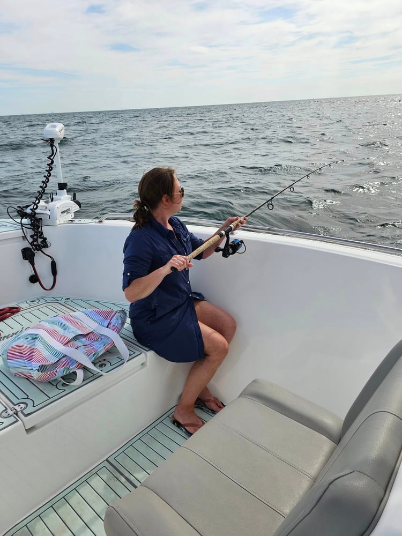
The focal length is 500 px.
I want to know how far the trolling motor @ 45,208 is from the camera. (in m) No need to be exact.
3.52

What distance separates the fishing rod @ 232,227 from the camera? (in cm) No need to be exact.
275

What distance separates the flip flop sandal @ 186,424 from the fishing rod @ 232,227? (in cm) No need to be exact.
110

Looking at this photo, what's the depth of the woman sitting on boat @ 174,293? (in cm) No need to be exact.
263

